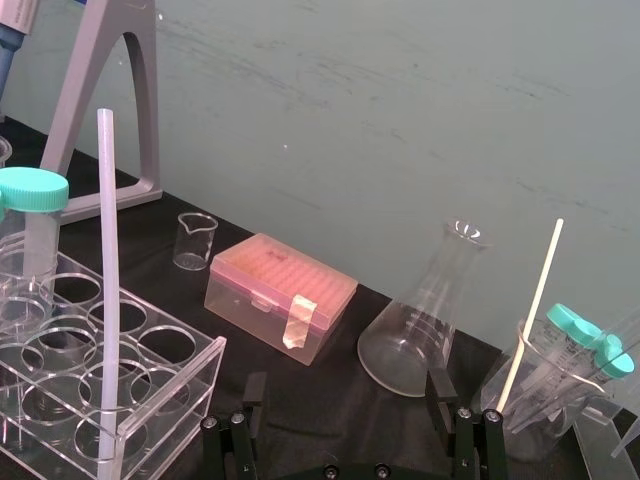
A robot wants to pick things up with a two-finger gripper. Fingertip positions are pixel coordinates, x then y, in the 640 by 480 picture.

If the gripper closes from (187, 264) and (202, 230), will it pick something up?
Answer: Yes

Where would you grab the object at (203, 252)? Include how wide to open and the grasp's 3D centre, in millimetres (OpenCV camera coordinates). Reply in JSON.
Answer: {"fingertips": [[163, 241], [222, 251]], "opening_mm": 60, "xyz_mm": [-136, 0, 412]}

